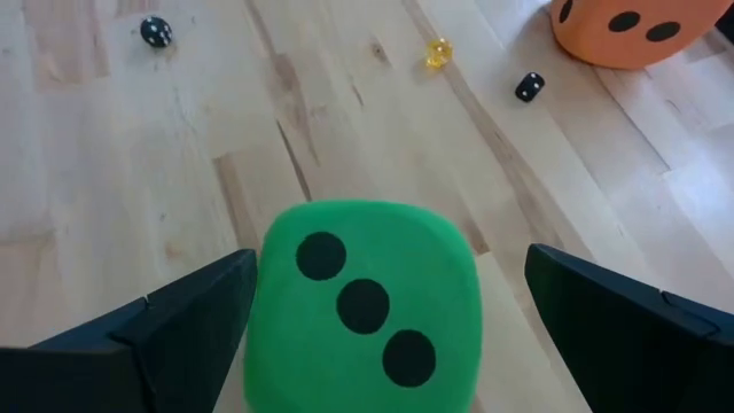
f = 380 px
Which side of the frame must the orange-red die at (621,33) be shifted toward so it is in line with the gripper? Left.
So, is the bright green die more than 1 cm away from the straight line the gripper's pointing along? Yes.
From where the camera sits, is the orange-red die at (621,33) closer or farther than the bright green die at (365,325)? Farther.
Should the orange-red die at (621,33) go down or up in the frame in order to reach the bright green die at (365,325)? Down.
